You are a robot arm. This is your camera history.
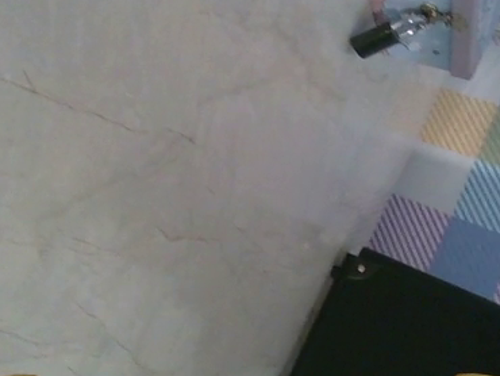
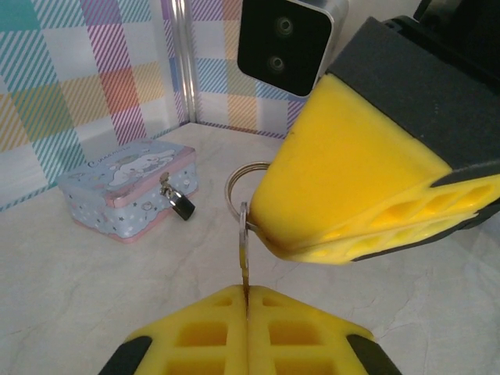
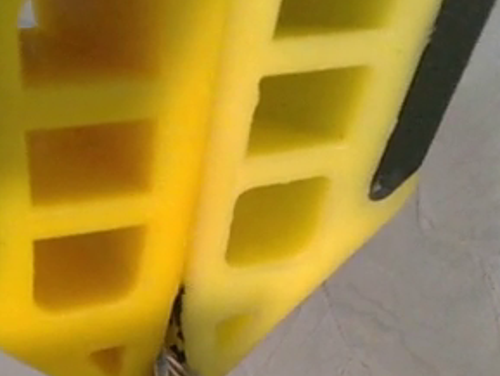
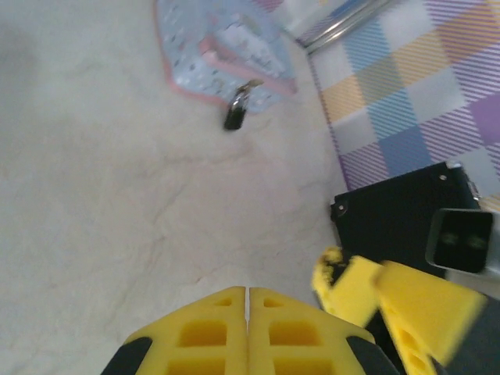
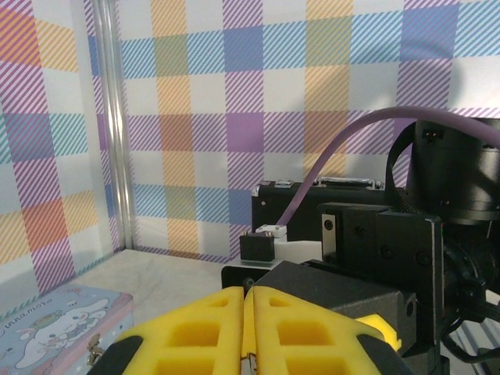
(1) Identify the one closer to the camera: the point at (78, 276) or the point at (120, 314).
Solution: The point at (120, 314)
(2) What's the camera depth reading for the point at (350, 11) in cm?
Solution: ~57.7 cm
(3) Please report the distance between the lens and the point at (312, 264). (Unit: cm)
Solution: ~16.3 cm
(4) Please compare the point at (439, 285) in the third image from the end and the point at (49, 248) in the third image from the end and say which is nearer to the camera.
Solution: The point at (49, 248) in the third image from the end
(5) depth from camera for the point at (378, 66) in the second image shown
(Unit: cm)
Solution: ~6.8 cm
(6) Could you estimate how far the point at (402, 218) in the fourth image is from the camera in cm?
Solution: ~46.5 cm
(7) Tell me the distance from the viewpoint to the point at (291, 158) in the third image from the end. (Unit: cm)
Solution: ~6.3 cm
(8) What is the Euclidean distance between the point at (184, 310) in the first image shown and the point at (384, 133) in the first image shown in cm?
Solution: ~33.0 cm
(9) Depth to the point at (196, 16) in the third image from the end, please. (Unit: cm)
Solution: ~5.1 cm
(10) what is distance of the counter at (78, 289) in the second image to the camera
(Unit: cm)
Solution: ~35.0 cm
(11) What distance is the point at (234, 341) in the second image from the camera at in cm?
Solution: ~6.2 cm
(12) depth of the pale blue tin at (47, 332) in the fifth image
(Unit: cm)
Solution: ~36.7 cm
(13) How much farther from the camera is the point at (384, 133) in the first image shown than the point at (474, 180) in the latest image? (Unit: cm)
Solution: 38.8 cm
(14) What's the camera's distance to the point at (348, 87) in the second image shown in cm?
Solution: ~6.5 cm
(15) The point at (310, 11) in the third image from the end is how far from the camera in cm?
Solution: ~6.1 cm
